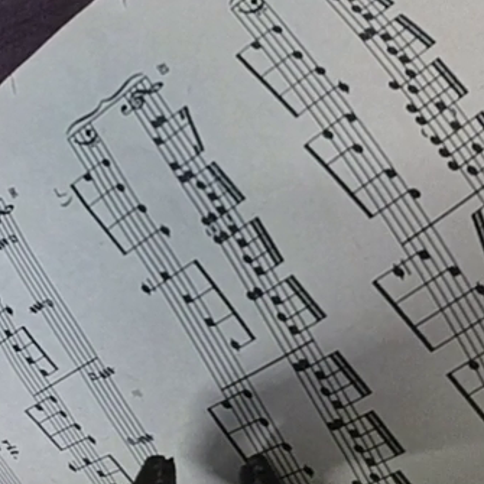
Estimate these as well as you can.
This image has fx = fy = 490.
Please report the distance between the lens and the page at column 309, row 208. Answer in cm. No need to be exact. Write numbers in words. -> Nine centimetres.
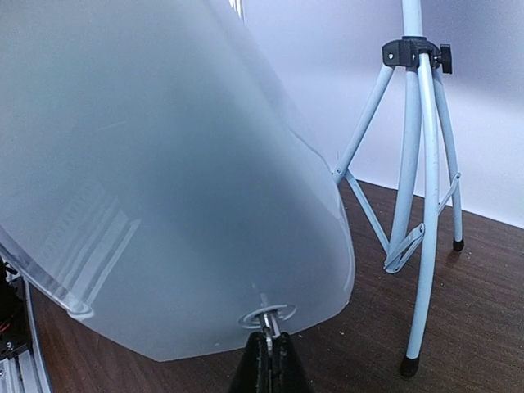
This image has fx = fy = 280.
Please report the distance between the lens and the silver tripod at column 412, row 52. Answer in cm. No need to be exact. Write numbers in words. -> Twenty-one centimetres.
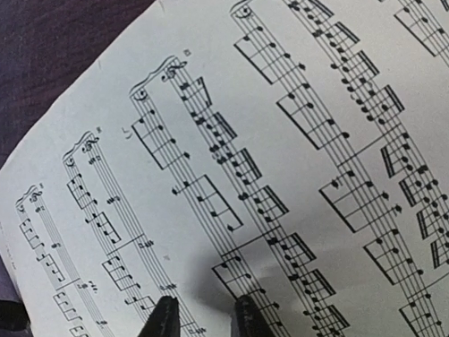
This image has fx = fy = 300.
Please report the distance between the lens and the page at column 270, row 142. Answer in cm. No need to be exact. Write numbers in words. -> Nine centimetres.
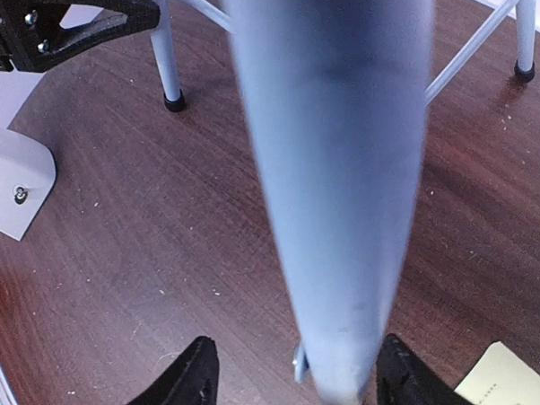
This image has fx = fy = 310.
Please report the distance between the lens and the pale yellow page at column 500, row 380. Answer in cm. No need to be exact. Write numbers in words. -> Fourteen centimetres.
